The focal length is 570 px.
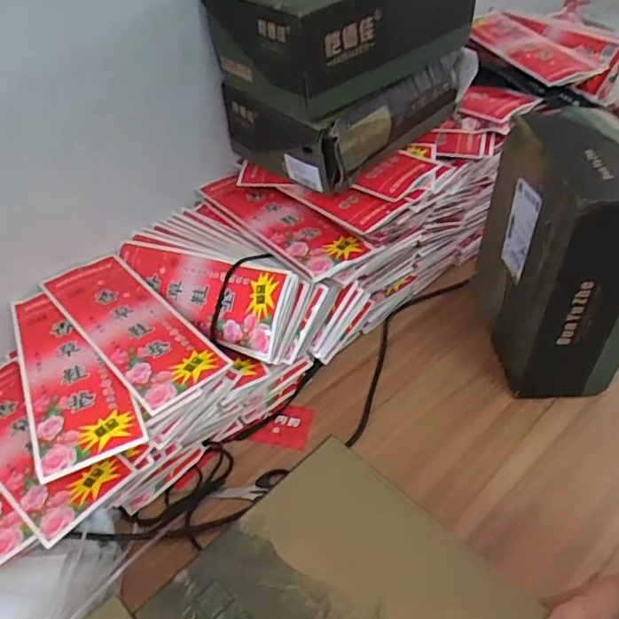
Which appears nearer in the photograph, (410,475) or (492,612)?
(492,612)

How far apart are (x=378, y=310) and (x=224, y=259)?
257mm

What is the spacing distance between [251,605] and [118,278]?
1.630 ft

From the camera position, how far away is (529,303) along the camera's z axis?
2.461ft

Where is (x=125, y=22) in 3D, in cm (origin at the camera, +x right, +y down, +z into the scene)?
(-27.6, -43.0, 84.8)

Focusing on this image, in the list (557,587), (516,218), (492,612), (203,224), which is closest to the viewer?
(492,612)

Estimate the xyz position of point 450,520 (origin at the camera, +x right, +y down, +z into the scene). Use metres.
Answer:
(0.169, 0.253, 0.679)

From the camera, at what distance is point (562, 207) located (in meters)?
0.631

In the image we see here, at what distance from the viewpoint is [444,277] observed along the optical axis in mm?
987

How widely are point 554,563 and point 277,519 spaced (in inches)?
13.03

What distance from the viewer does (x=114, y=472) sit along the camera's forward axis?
2.191ft

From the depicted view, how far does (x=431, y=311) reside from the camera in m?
0.938

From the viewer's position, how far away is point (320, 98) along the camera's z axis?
0.704m

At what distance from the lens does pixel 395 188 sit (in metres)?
0.806

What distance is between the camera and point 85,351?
72.1cm

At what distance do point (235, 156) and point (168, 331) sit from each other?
0.336m

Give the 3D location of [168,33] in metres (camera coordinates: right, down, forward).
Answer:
(-0.201, -0.395, 0.810)

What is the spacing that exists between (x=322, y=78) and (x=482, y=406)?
0.501 meters

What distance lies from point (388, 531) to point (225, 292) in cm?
37.5

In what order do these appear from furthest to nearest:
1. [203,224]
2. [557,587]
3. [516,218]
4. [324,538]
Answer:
[203,224] → [516,218] → [557,587] → [324,538]

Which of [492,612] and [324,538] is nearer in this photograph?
[492,612]

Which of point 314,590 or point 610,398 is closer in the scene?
point 314,590

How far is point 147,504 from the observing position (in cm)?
70.4
